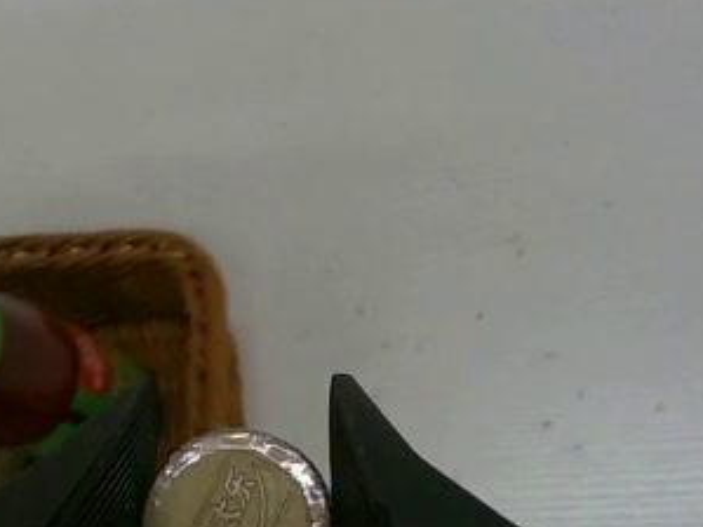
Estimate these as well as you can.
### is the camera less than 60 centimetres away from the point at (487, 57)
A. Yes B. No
A

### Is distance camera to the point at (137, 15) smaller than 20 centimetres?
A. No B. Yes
A

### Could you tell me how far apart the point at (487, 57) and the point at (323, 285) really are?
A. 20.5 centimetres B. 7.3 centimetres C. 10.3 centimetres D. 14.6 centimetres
D

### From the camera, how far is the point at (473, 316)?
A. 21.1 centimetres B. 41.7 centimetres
B

